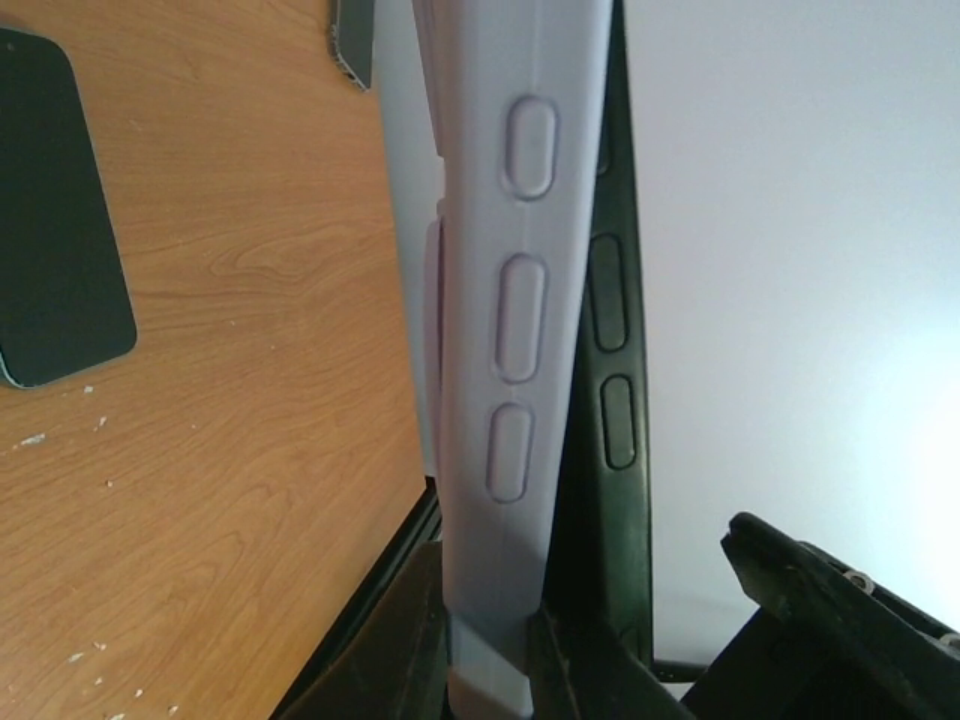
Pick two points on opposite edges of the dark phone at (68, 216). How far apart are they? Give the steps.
Actual span ≈ 14.4 cm
Edges: (68, 60), (68, 374)
Span in the image = 374 - 60 = 314 px
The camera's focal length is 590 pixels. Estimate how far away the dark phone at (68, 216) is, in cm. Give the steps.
Distance = focal length · actual span / span in the image = 590 · 14.4 / 314 = 27.1 cm
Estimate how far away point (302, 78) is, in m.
0.480
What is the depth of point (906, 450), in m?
0.656
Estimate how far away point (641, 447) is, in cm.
6.2
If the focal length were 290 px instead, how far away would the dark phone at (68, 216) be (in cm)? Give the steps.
Distance = focal length · actual span / span in the image = 290 · 14.4 / 314 = 13.3 cm
